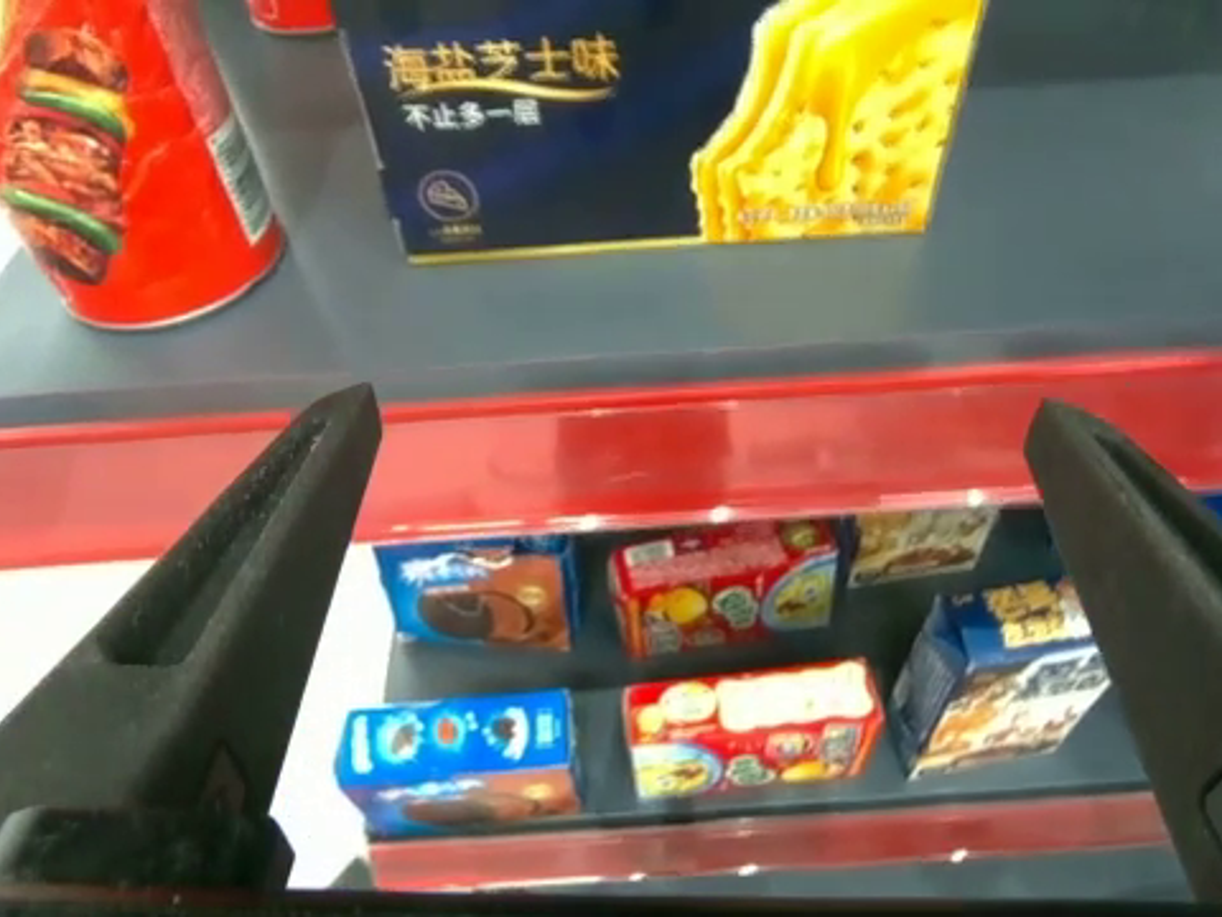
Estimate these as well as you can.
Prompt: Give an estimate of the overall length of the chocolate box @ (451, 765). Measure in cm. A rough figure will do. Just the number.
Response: 13

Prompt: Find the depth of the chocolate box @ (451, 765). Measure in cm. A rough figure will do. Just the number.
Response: 45

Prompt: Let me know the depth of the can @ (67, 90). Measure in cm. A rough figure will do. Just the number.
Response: 18

